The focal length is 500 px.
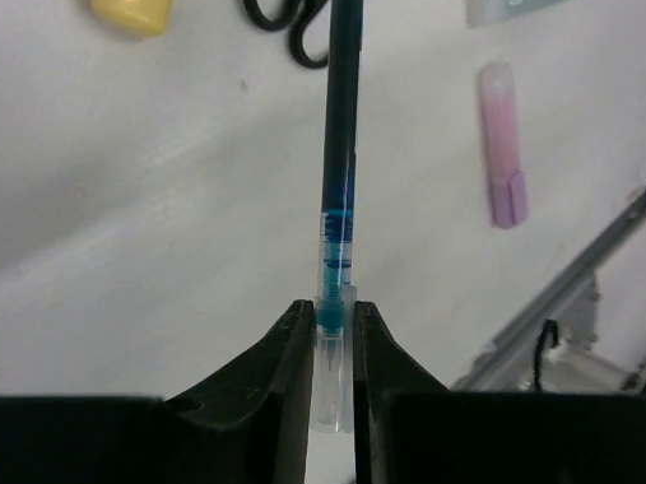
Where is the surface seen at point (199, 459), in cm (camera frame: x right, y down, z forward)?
(-1.2, 2.1, 4.9)

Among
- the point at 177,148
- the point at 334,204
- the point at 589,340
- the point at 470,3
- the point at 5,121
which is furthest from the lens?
the point at 589,340

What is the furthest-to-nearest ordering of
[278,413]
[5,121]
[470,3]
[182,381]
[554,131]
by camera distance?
[554,131] → [470,3] → [182,381] → [5,121] → [278,413]

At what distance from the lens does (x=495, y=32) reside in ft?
0.977

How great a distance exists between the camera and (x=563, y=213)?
0.425m

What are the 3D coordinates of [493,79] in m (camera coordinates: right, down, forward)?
(0.105, -0.100, 0.302)

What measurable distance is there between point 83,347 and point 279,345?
0.434 feet

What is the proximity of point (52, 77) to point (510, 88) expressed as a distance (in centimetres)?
25.1

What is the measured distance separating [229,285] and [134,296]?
44mm

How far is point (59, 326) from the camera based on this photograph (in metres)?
0.194

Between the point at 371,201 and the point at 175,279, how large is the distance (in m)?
0.114

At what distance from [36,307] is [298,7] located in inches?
6.19

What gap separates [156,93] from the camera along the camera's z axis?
0.190 m

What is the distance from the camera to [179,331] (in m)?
0.226

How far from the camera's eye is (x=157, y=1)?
6.53 inches

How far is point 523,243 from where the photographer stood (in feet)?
1.297

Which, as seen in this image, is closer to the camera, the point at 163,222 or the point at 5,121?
the point at 5,121

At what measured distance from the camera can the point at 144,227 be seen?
20.3 cm

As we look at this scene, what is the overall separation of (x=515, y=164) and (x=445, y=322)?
0.122 meters

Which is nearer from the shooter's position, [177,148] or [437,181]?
[177,148]

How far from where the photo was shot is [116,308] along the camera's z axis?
0.206 meters

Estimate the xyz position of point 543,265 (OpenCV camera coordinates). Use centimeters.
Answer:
(19.6, 2.1, 43.1)

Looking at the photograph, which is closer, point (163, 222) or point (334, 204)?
point (334, 204)
